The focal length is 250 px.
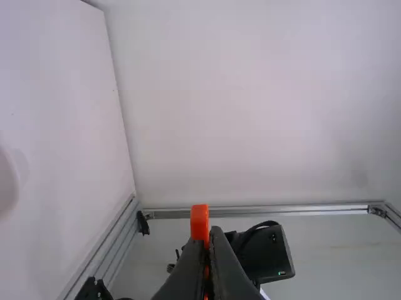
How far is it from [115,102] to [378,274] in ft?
3.550

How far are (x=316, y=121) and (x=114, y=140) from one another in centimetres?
73.2

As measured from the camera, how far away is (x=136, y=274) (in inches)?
35.90

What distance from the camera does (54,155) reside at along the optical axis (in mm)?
552

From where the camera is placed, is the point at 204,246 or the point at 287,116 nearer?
the point at 204,246

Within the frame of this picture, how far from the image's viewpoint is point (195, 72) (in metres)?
0.873

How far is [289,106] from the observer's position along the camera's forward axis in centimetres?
88.3

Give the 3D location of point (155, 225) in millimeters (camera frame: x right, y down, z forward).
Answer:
(-208, 305, 1010)

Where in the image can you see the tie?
(200, 220)

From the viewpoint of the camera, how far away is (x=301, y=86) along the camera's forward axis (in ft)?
2.815

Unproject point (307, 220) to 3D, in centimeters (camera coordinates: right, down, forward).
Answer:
(40.9, 27.5, 98.3)

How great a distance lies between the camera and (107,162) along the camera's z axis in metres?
0.806

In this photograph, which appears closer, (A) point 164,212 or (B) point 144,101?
(B) point 144,101

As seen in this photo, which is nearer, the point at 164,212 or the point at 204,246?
the point at 204,246

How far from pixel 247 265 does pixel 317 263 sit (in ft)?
2.380

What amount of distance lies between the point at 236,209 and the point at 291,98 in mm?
478

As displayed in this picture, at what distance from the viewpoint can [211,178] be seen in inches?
39.28

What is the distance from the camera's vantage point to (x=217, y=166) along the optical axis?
0.979 m
